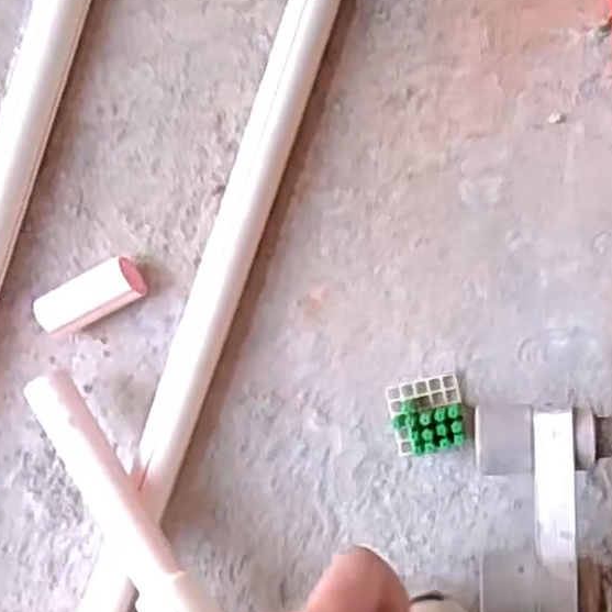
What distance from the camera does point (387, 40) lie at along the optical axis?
48.6cm

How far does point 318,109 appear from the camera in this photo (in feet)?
1.619

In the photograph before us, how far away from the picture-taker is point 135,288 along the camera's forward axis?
508 mm

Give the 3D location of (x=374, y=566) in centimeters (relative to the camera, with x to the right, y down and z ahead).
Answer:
(2.7, 10.4, 33.4)

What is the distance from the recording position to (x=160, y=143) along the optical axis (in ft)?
1.704

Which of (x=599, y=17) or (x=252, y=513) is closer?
(x=599, y=17)

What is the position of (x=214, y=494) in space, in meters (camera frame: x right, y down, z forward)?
(-0.054, 0.113, 0.513)

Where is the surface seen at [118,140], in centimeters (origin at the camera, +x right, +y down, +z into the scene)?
(-10.4, -9.2, 52.3)

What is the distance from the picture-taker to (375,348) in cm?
48.9

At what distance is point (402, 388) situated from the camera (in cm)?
47.9

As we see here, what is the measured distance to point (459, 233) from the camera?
0.477 m

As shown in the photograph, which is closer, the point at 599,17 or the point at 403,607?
the point at 403,607

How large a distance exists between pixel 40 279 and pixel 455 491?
0.275m

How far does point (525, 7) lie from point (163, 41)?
0.201 meters

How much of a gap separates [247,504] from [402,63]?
266 millimetres

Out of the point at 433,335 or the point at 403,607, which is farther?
the point at 433,335

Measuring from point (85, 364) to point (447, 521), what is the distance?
23.4cm

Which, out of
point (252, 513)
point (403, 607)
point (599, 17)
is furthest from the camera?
point (252, 513)

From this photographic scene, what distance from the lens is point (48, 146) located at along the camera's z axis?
0.526 m

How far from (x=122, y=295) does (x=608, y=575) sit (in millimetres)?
304

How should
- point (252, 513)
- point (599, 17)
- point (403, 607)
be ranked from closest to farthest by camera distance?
point (403, 607) → point (599, 17) → point (252, 513)

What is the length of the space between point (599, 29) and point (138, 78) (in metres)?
0.256

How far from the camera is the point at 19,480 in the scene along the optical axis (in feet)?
1.772
